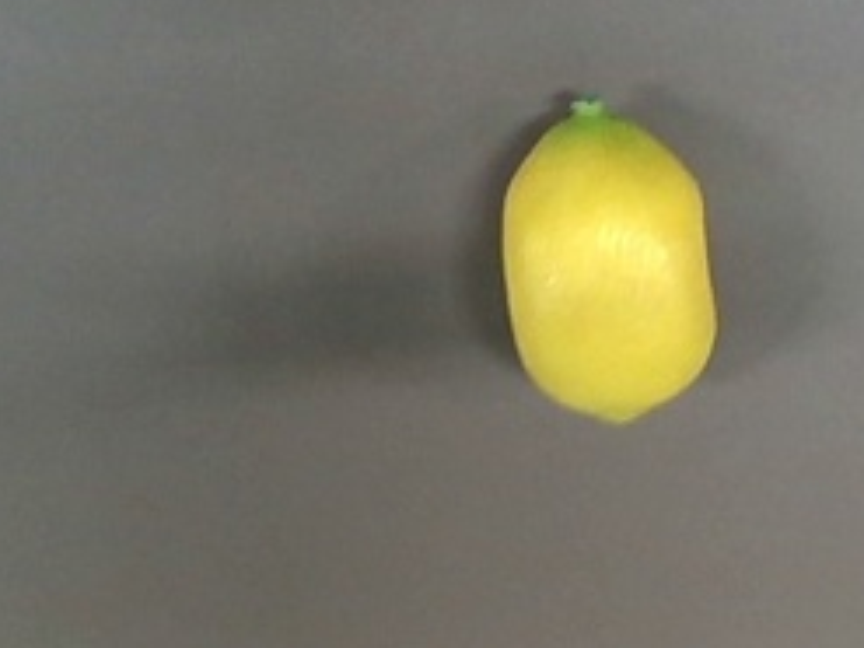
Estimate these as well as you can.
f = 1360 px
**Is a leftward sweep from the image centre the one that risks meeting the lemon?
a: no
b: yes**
a

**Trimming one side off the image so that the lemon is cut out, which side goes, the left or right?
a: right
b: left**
a

